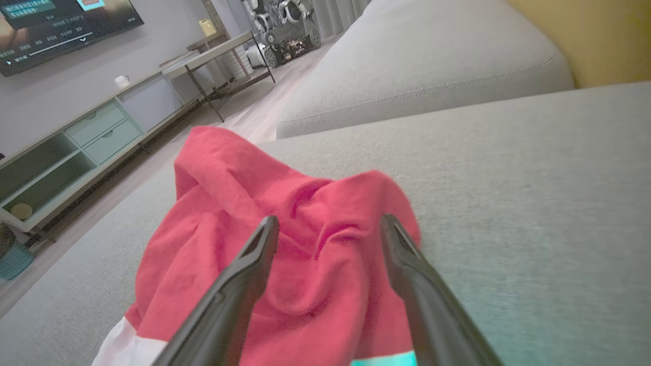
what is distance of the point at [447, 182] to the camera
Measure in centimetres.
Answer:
18.0 centimetres
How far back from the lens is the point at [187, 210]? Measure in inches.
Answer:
6.9 inches
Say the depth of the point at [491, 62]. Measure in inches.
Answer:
15.3 inches
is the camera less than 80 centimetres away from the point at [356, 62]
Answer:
yes
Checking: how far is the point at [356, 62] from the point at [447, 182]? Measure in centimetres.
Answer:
48.4 centimetres
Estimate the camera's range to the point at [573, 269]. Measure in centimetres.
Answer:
11.2 centimetres
